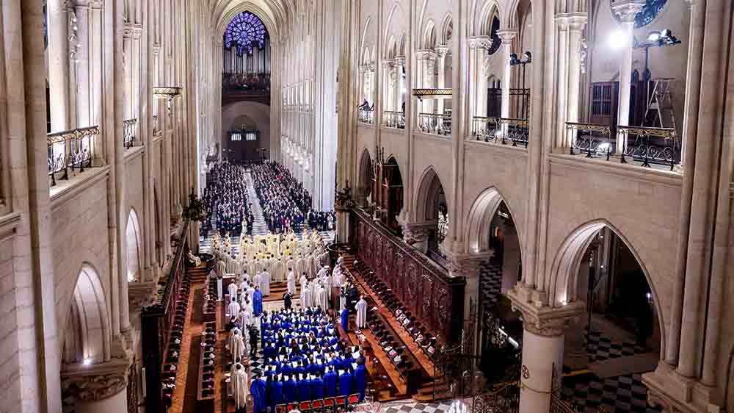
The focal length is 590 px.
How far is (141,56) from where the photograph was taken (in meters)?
12.4

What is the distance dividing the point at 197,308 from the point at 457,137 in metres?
10.1

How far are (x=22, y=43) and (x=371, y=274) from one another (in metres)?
18.0

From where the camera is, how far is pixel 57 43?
7996 millimetres

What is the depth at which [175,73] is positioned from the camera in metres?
19.8

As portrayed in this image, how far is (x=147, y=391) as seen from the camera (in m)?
11.9

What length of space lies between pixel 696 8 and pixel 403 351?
10734 millimetres

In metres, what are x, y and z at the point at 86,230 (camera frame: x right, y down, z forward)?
(-3.49, 0.30, 7.34)

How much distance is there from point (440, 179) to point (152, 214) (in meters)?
7.90

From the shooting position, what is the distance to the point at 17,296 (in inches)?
202

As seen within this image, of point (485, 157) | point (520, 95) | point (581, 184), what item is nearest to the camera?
point (581, 184)

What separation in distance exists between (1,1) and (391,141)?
16.6 metres

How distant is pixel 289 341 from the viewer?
16.0m

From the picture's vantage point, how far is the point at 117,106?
888 centimetres

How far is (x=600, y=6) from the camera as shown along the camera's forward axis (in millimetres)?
16203

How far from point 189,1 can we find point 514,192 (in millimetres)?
18188

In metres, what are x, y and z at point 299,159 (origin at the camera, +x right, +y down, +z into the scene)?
(-4.72, -3.33, 41.50)

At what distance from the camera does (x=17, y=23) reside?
16.9 ft

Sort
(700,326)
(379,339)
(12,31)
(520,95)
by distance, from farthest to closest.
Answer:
(520,95), (379,339), (700,326), (12,31)

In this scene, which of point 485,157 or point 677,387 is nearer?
point 677,387

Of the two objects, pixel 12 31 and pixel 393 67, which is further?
pixel 393 67

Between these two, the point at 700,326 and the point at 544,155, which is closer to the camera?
the point at 700,326

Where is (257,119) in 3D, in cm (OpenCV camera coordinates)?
(-1208, -957, 6494)
